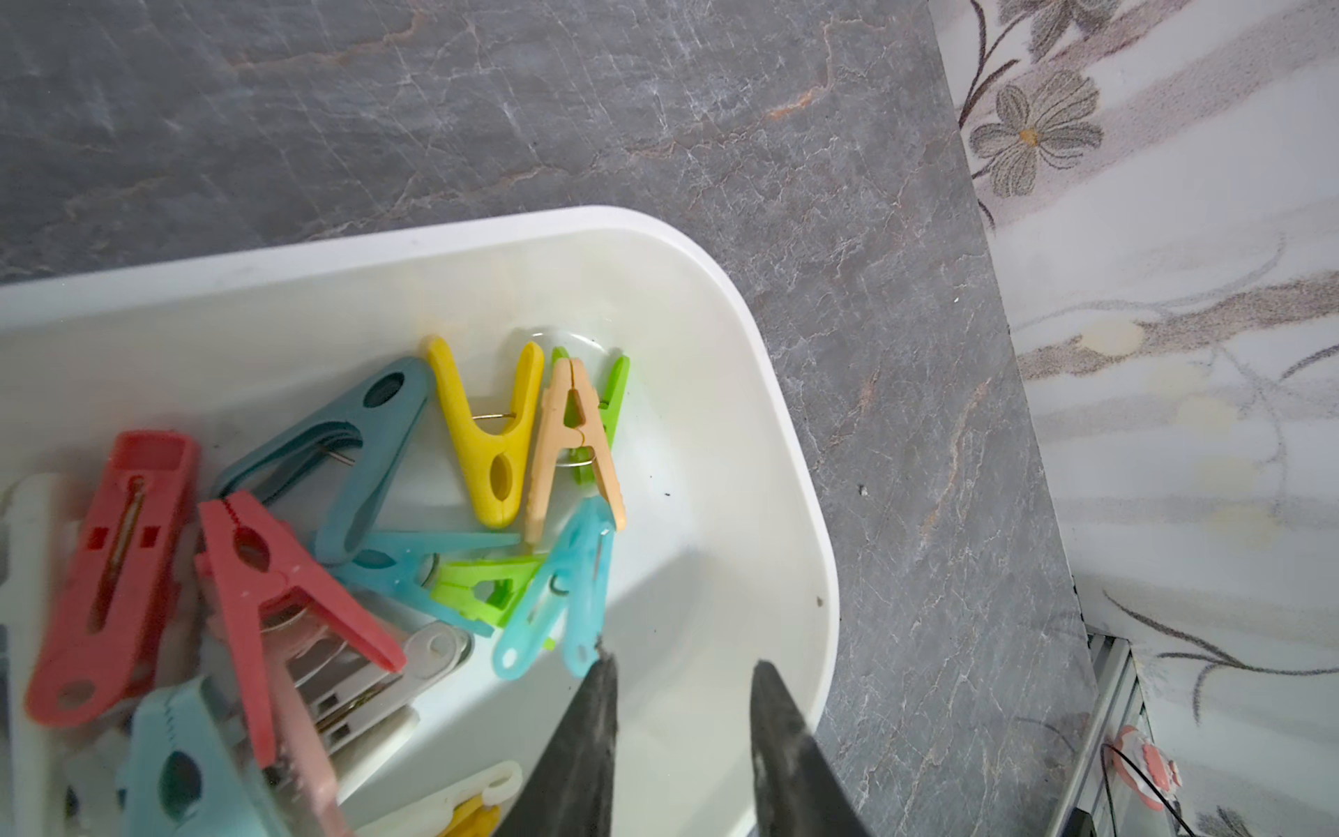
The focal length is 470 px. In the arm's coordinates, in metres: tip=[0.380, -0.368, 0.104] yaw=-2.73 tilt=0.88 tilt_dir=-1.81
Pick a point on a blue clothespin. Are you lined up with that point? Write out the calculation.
Blue clothespin: at (569, 585)
Where the gripper would land, going straight down: (572, 627)
Offset right in the picture ≈ 0.000 m
Offset up in the picture ≈ 0.010 m
Picture right, in the arm's axes = (cos(yaw), sin(yaw)) = (cos(-2.73), sin(-2.73)) = (-0.916, -0.400)
Picture up, in the arm's axes = (-sin(yaw), cos(yaw)) = (0.400, -0.916)
Move = offset right * picture right + offset up * picture up = 0.000 * (-0.916, -0.400) + 0.010 * (0.400, -0.916) = (0.004, -0.009) m
New position = tip + move = (0.380, -0.368) + (0.004, -0.009) = (0.384, -0.377) m
Length of the move = sqrt(0.004^2 + (-0.009)^2) = 0.010 m
Lined up (within 0.02 m)? 0.010 < 0.02, so yes
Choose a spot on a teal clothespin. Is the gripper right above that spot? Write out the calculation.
Teal clothespin: at (383, 568)
Where the gripper would land, going straight down: (572, 627)
Offset right in the picture ≈ -0.047 m
Offset up in the picture ≈ 0.016 m
Picture right, in the arm's axes = (cos(yaw), sin(yaw)) = (cos(-2.73), sin(-2.73)) = (-0.916, -0.400)
Picture up, in the arm's axes = (-sin(yaw), cos(yaw)) = (0.400, -0.916)
Move = offset right * picture right + offset up * picture up = -0.047 * (-0.916, -0.400) + 0.016 * (0.400, -0.916) = (0.049, 0.004) m
New position = tip + move = (0.380, -0.368) + (0.049, 0.004) = (0.429, -0.364) m
Length of the move = sqrt(0.049^2 + 0.004^2) = 0.049 m
Lined up (within 0.02 m)? 0.049 >= 0.02, so no
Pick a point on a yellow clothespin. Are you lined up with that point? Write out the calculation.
Yellow clothespin: at (490, 455)
Where the gripper would land, going straight down: (572, 627)
Offset right in the picture ≈ -0.022 m
Offset up in the picture ≈ 0.047 m
Picture right, in the arm's axes = (cos(yaw), sin(yaw)) = (cos(-2.73), sin(-2.73)) = (-0.916, -0.400)
Picture up, in the arm's axes = (-sin(yaw), cos(yaw)) = (0.400, -0.916)
Move = offset right * picture right + offset up * picture up = -0.022 * (-0.916, -0.400) + 0.047 * (0.400, -0.916) = (0.039, -0.034) m
New position = tip + move = (0.380, -0.368) + (0.039, -0.034) = (0.419, -0.402) m
Length of the move = sqrt(0.039^2 + (-0.034)^2) = 0.052 m
Lined up (within 0.02 m)? 0.052 >= 0.02, so no
